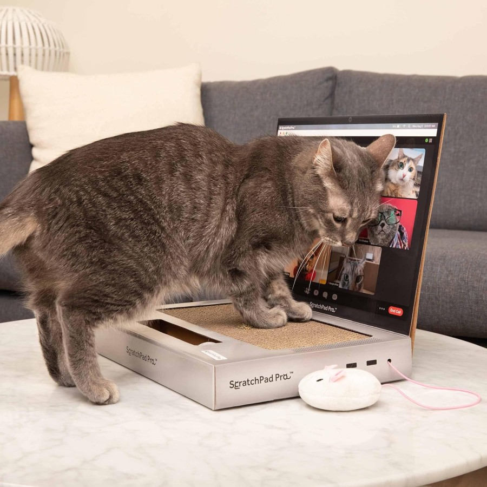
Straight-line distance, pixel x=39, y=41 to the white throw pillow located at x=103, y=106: 67 centimeters.
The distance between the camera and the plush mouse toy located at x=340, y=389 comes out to 111 centimeters.
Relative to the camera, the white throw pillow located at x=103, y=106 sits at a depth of 232 centimeters.
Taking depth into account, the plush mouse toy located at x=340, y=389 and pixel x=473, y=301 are 73 centimeters apart.
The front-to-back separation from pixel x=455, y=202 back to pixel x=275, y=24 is 56 centimeters.
